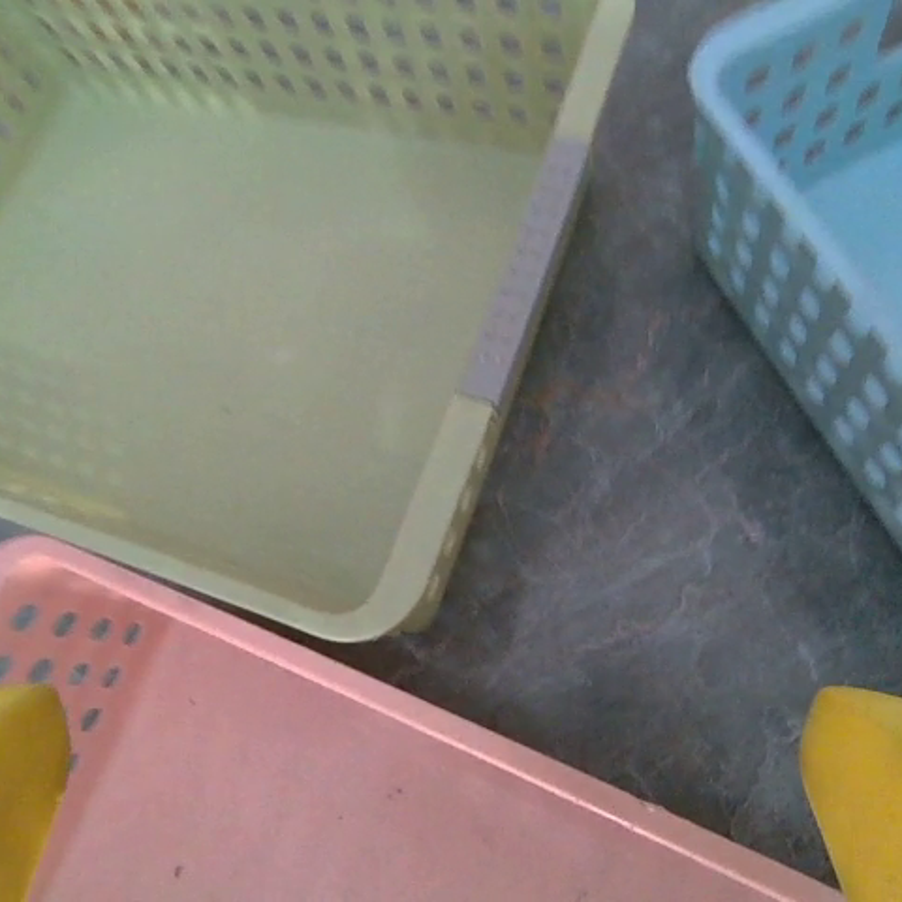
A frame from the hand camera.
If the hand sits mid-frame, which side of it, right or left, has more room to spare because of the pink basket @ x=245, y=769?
Right.
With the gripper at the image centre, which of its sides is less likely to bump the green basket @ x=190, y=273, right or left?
Right.
